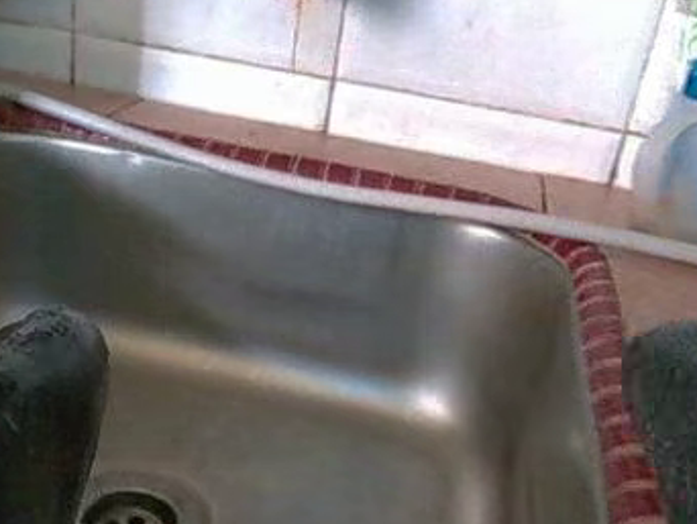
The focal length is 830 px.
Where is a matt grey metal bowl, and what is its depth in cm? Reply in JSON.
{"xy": [351, 380], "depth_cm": 53.8}
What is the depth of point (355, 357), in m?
0.535
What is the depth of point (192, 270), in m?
0.537
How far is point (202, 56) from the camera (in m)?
0.571
